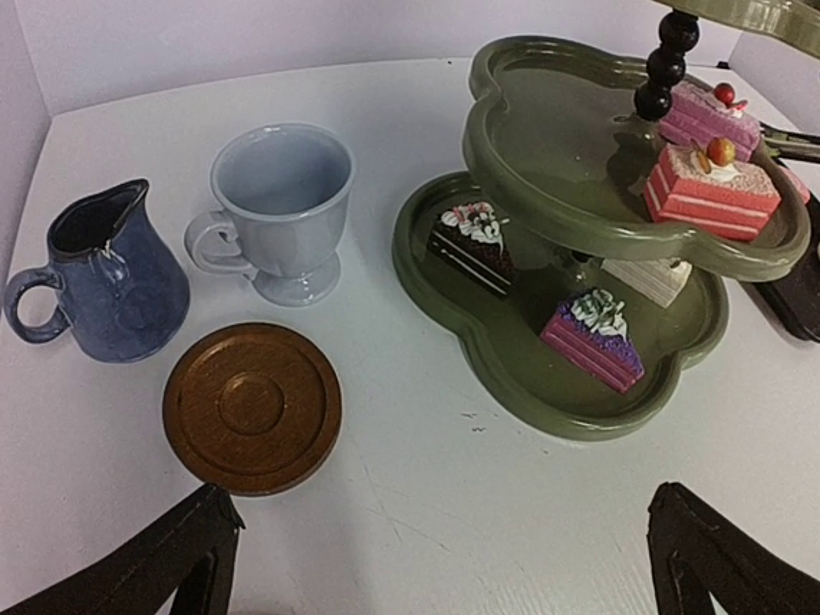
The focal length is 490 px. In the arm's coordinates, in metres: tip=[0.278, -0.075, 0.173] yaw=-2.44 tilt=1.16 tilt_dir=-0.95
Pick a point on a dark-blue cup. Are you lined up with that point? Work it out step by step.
Dark-blue cup: at (101, 275)
Where the gripper would land if lowered vertically: (390, 577)
Offset right in the picture ≈ -0.179 m
Offset up in the picture ≈ 0.125 m
Picture right, in the arm's axes = (cos(yaw), sin(yaw)) = (cos(-2.44), sin(-2.44)) = (-0.764, -0.645)
Picture up, in the arm's axes = (-sin(yaw), cos(yaw)) = (0.645, -0.764)
Move = offset right · picture right + offset up · picture up = -0.179 · (-0.764, -0.645) + 0.125 · (0.645, -0.764) = (0.217, 0.020) m
Target = tip + move = (0.278, -0.075) + (0.217, 0.020) = (0.495, -0.055) m
Length of the move = √(0.217² + 0.020²) = 0.218 m
Lined up (within 0.02 m)? 0.218 ≥ 0.02, so no
